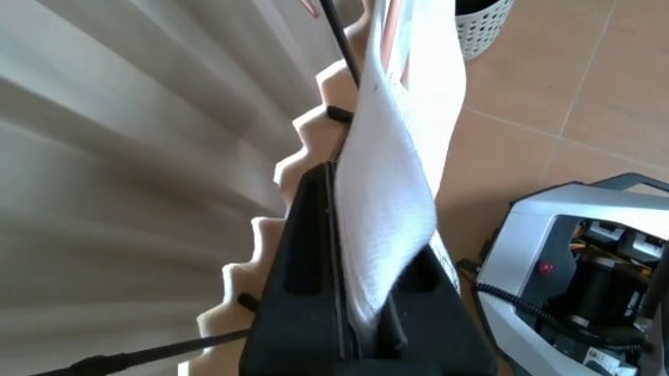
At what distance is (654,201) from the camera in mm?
954

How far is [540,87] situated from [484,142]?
0.250 meters

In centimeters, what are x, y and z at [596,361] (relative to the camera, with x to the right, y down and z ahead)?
(62.9, 41.7, 95.1)

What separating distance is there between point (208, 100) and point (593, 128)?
113.1cm

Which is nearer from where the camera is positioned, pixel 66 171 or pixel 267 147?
pixel 66 171

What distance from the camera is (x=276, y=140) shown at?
1.287 metres

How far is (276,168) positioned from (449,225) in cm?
61.4

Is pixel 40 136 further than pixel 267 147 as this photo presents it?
No

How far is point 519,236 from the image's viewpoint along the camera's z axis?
0.987 meters

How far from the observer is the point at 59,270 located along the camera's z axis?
27.49 inches

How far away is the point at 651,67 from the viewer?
1.218 m

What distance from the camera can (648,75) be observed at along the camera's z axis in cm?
121.5

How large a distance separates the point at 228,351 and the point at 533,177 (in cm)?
117.8

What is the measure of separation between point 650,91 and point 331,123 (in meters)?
0.982

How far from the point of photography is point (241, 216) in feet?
4.185

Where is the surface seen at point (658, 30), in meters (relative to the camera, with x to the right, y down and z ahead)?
(0.989, -0.482, 1.238)

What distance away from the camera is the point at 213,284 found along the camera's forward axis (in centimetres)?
127.3

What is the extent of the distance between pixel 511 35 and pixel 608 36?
0.917 feet

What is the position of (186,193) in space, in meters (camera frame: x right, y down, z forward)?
(-0.374, 0.015, 0.971)

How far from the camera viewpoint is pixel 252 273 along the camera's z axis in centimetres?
137.7

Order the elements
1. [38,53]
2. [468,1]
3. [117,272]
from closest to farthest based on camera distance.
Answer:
[38,53] < [117,272] < [468,1]

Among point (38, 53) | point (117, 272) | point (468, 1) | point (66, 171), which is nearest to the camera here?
point (38, 53)
